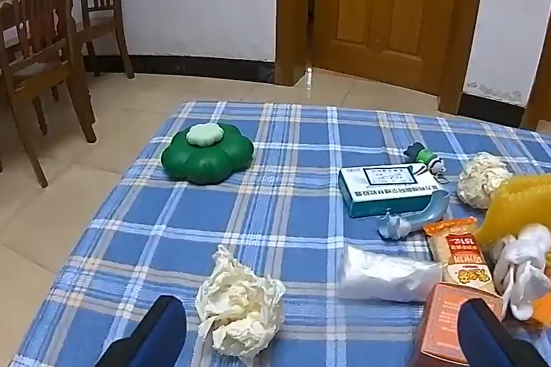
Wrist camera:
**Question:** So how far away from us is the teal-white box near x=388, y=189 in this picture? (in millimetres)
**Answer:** Close to 339 millimetres.

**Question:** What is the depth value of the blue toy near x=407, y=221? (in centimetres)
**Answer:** 31.8 centimetres or so.

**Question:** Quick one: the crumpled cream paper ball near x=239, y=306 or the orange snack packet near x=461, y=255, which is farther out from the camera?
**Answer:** The orange snack packet is more distant.

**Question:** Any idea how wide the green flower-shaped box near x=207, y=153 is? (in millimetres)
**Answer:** Approximately 95 millimetres.

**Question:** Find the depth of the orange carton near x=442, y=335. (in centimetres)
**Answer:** Looks like 19.3 centimetres.

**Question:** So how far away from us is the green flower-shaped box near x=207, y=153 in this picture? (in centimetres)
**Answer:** I'd estimate 35.9 centimetres.

